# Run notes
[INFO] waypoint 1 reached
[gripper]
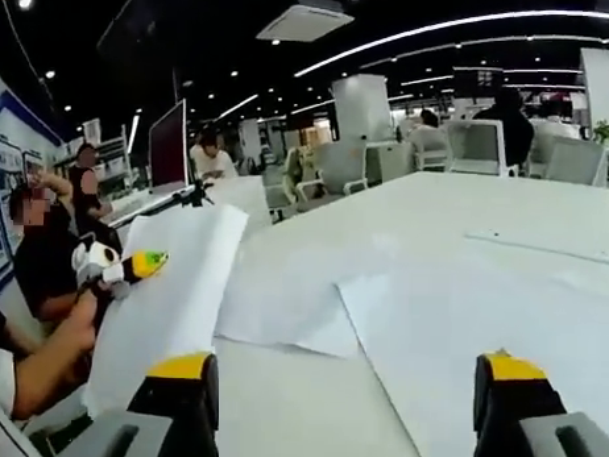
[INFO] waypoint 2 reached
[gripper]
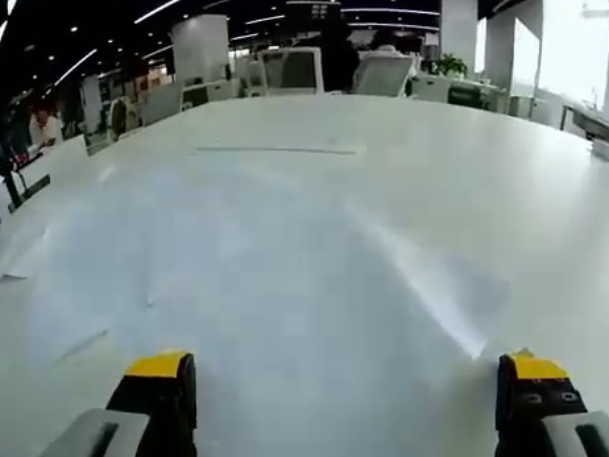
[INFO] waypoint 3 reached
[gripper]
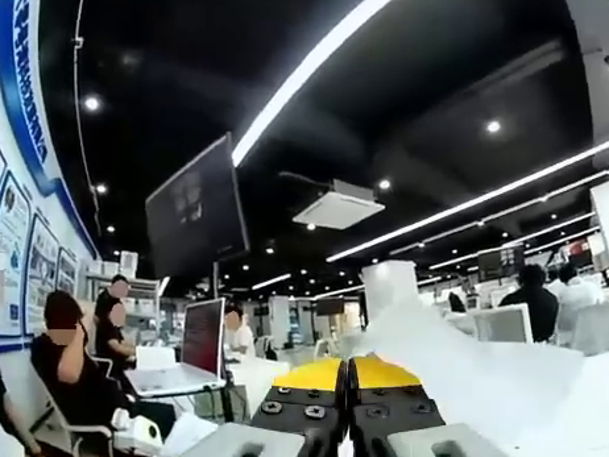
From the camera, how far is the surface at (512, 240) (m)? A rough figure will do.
4.94 m.

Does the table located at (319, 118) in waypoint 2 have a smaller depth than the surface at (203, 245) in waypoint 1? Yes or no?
No.

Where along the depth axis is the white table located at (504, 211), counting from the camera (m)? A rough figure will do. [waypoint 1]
0.50 m.

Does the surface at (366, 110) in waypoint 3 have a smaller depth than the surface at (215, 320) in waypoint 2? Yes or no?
No.

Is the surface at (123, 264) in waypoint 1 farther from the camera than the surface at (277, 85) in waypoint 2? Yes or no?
No.

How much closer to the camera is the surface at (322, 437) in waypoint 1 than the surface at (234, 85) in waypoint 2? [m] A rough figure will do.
2.97 m.

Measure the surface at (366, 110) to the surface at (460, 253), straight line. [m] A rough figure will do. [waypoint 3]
4.14 m.

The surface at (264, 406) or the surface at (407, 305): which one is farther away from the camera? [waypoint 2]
The surface at (407, 305).

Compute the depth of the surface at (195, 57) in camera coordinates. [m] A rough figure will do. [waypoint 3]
1.84 m.

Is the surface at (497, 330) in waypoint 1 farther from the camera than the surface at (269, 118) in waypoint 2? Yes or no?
No.

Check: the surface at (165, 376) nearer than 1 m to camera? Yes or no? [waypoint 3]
Yes.

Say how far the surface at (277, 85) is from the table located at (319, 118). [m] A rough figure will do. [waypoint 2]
1.60 m.

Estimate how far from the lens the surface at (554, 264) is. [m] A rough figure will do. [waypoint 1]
0.27 m.

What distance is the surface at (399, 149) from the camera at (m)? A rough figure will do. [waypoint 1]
3.30 m.

